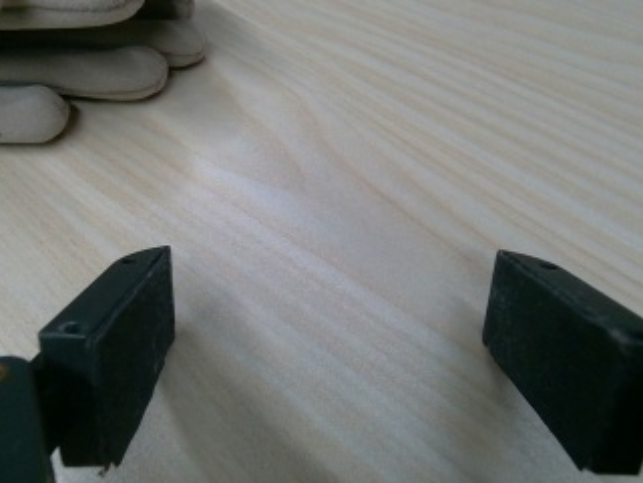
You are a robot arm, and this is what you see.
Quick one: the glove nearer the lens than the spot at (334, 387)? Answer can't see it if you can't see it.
no
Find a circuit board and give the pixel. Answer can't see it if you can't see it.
can't see it
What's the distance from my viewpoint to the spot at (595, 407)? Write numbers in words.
seven centimetres
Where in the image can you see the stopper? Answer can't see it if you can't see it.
can't see it
